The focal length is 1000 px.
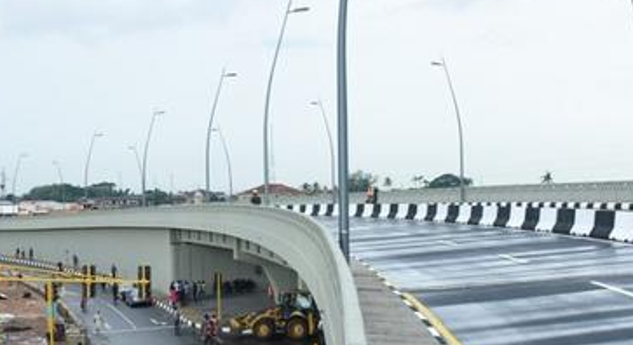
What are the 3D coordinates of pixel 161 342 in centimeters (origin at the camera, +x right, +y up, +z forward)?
(-737, -808, 4728)

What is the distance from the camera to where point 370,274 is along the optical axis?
809 inches

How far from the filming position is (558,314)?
16234mm

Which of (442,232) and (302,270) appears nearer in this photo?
(302,270)

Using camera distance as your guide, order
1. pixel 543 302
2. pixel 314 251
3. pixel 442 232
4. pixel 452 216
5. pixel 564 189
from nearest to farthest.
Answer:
pixel 543 302 < pixel 314 251 < pixel 442 232 < pixel 452 216 < pixel 564 189

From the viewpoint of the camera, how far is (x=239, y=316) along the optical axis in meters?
51.9

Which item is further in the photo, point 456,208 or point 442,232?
point 456,208

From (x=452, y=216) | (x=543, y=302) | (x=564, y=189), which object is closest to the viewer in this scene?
(x=543, y=302)

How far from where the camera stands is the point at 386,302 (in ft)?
54.9

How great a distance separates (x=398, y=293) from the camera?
59.9 feet

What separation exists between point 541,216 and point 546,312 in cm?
2048

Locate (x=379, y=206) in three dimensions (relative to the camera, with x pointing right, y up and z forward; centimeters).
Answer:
(406, -223, 6594)

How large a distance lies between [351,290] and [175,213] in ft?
155

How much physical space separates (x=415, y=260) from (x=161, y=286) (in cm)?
4453

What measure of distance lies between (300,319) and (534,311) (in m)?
28.9

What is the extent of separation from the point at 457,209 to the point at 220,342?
12599mm

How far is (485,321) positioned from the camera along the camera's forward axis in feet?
51.2

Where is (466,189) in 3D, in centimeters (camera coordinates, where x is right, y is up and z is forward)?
(1158, -130, 7883)

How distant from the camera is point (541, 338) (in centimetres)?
1423

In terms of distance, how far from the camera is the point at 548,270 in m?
22.0

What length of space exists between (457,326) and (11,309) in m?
53.4

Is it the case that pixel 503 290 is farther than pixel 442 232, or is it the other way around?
pixel 442 232

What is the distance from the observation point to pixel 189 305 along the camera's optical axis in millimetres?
61399
